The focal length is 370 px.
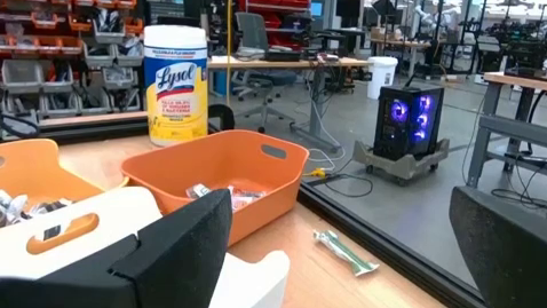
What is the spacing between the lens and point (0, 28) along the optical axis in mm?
1828

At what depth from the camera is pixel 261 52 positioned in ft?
8.569

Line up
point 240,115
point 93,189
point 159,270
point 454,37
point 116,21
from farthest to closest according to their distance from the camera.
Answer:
point 454,37 > point 240,115 > point 116,21 > point 93,189 > point 159,270

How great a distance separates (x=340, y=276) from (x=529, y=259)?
12.60 inches

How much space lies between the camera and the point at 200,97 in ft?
2.273

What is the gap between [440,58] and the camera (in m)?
4.616

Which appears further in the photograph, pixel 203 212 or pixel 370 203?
pixel 370 203

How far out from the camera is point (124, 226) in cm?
33.1

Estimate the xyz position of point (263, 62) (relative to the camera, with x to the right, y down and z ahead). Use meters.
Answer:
(-0.059, -0.595, 2.397)

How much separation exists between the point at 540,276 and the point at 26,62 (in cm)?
223.7

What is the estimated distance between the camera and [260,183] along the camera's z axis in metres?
0.543

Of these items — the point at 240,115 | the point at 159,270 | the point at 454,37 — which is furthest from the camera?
the point at 454,37

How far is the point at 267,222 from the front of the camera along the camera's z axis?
0.450 m

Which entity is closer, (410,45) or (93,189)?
(93,189)

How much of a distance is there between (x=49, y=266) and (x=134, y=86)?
201.7cm

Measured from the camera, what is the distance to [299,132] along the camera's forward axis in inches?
128.88

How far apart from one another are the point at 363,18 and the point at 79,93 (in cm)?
364.8

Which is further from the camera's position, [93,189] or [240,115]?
[240,115]

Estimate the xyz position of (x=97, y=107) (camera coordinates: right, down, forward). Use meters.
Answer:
(-0.949, -0.257, 2.080)

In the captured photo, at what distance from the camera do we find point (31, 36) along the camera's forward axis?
1875mm

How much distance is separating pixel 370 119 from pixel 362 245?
3.533 meters

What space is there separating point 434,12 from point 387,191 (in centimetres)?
347.4

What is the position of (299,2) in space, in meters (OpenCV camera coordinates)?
(0.267, -1.545, 3.713)
